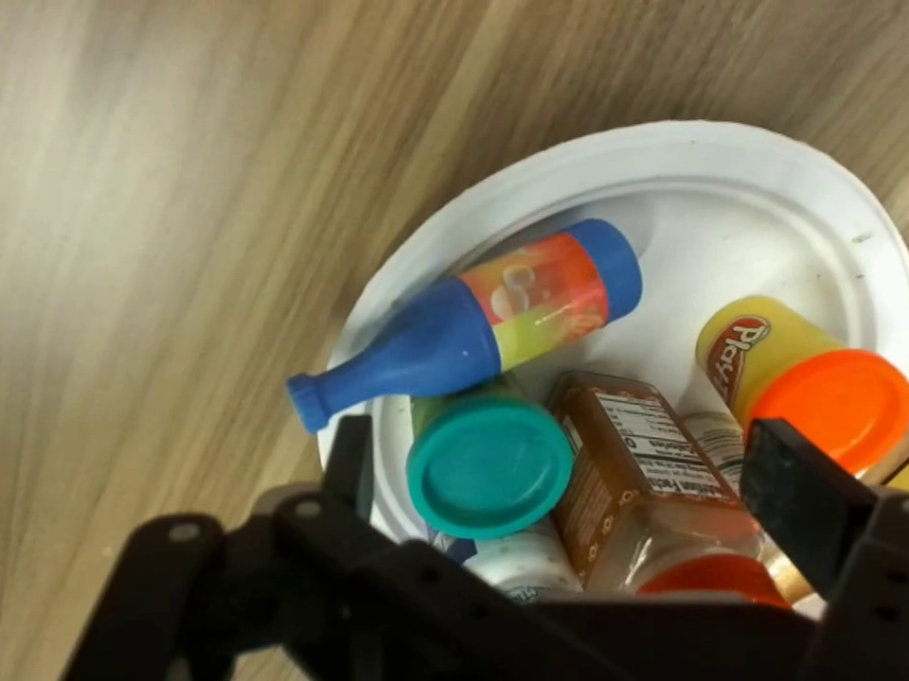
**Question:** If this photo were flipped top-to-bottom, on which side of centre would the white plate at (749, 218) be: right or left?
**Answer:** right

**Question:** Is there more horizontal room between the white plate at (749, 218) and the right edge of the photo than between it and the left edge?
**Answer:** no

